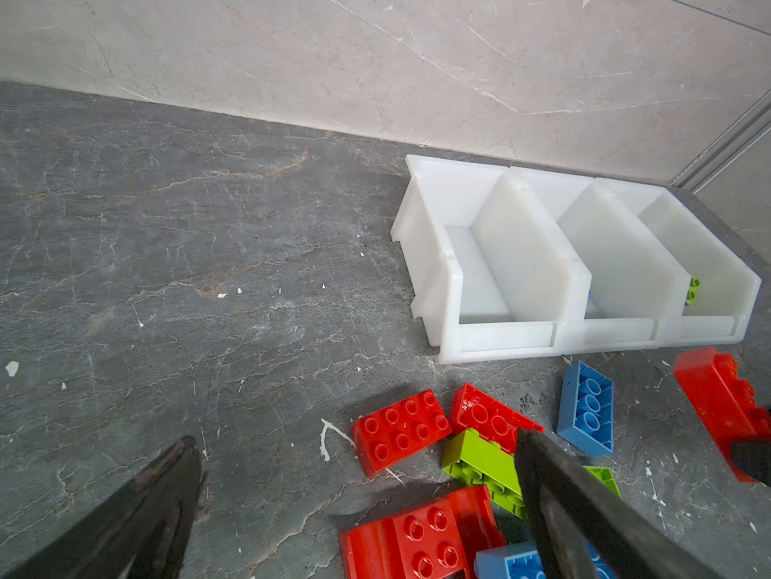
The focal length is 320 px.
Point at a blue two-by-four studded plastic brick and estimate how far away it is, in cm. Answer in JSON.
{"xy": [586, 406], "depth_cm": 26.3}
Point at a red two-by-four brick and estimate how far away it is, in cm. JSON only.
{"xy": [409, 425], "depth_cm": 22.3}
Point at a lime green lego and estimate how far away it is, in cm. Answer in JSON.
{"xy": [476, 463], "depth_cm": 20.5}
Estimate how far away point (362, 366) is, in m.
0.26
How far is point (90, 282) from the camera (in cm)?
25.1
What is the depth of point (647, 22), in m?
0.45
